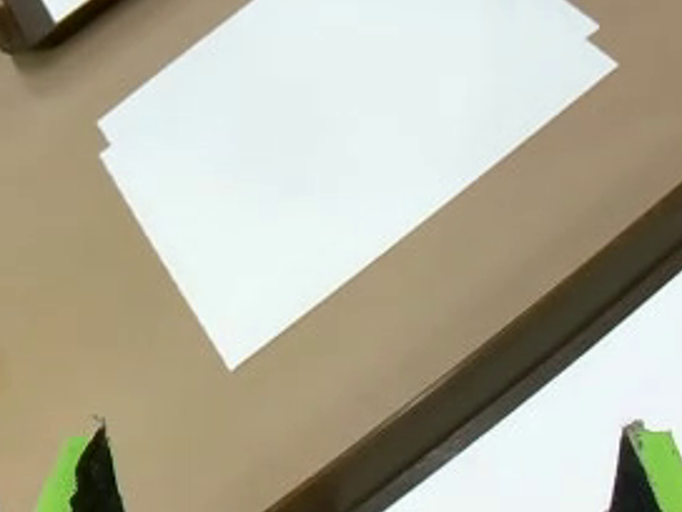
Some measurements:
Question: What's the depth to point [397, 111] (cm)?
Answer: About 56.6 cm.

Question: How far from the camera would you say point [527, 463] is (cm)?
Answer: About 44.0 cm.

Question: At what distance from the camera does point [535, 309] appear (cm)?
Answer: About 44.8 cm.

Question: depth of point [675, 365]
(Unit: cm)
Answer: About 43.6 cm.

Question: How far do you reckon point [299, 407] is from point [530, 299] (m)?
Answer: About 0.140 m.

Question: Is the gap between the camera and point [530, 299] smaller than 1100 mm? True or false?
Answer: True.

